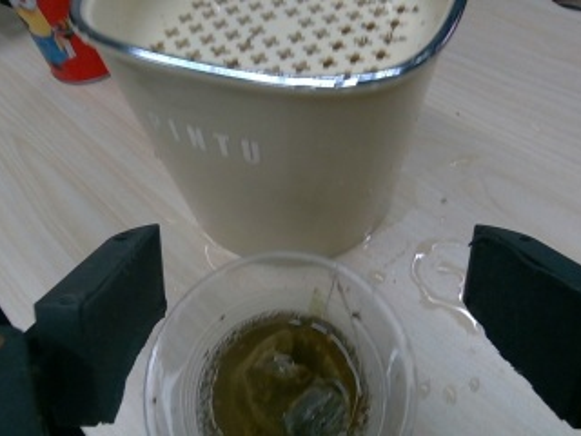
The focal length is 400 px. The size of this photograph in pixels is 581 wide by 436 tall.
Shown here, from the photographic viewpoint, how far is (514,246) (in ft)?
0.27

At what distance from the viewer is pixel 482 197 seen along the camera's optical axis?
24.9cm

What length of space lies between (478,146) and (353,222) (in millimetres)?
131

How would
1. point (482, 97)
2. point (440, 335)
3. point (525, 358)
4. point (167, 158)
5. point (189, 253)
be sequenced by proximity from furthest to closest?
1. point (482, 97)
2. point (189, 253)
3. point (440, 335)
4. point (167, 158)
5. point (525, 358)

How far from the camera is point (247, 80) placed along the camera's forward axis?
112mm

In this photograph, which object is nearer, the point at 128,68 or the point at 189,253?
the point at 128,68

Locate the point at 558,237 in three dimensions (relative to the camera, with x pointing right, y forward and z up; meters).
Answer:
(0.155, 0.232, -0.011)

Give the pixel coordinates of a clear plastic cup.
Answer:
(280,362)

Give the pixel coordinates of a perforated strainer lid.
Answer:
(282,44)

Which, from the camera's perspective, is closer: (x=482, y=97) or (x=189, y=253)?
(x=189, y=253)

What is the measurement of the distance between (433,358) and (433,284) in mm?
40

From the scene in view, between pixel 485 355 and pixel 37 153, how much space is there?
1.023ft

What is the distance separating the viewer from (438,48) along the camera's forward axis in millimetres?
121

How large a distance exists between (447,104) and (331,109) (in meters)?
0.21

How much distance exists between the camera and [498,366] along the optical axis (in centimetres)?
19.3

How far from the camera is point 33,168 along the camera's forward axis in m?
0.27

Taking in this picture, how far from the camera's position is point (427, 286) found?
0.708 feet

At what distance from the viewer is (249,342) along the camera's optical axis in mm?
138

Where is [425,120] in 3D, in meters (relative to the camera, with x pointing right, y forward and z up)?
(0.098, 0.289, 0.071)
